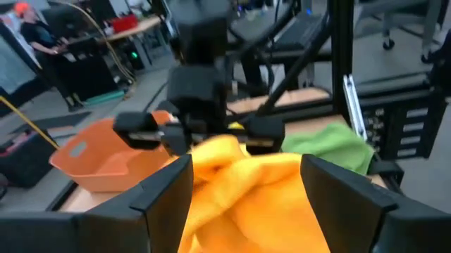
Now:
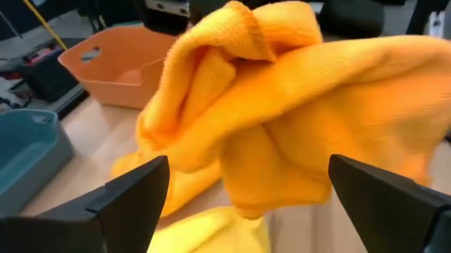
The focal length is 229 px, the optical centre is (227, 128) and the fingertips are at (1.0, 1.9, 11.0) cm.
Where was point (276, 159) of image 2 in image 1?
[232, 238]
